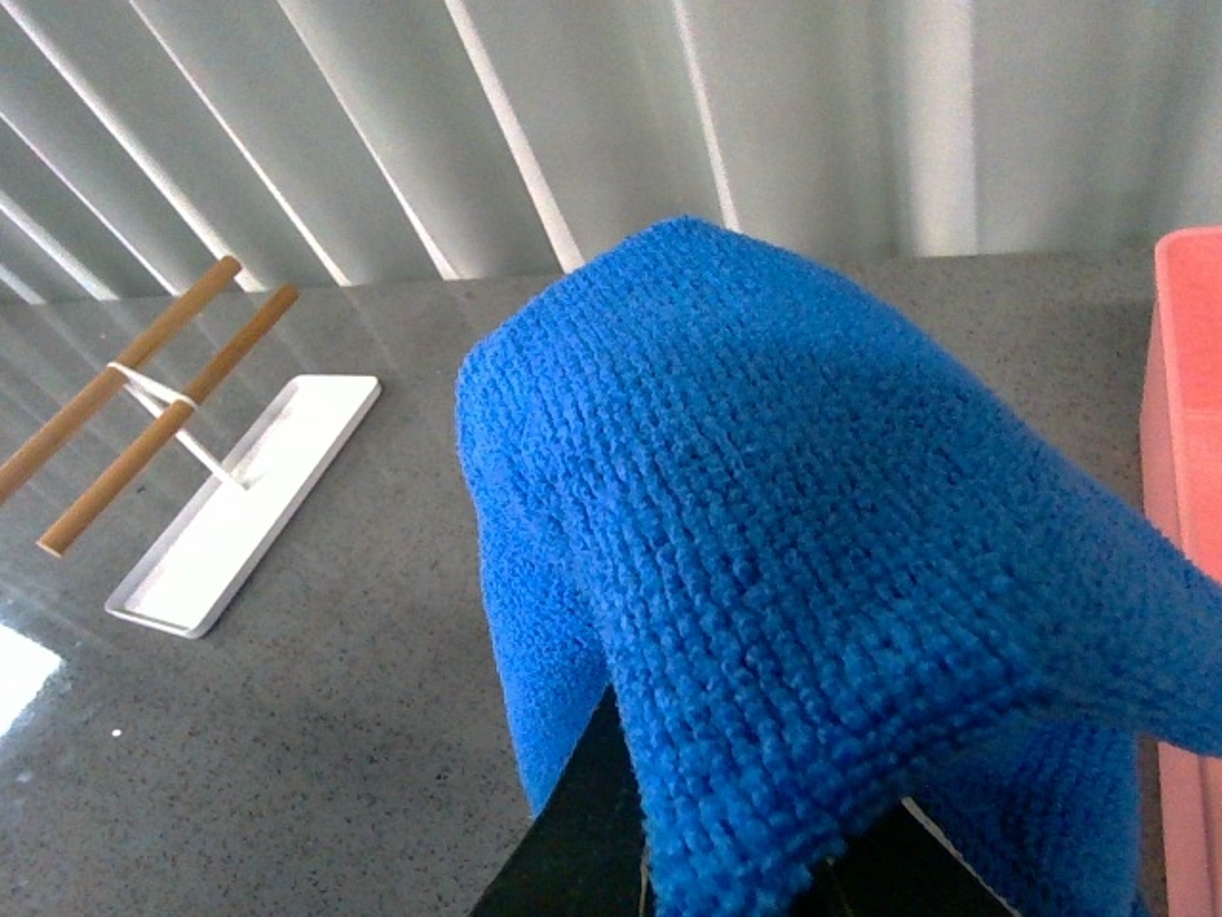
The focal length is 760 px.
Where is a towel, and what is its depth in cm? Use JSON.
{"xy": [800, 514], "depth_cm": 6.7}
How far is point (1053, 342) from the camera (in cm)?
44.8
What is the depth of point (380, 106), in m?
0.620
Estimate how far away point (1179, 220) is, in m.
0.478
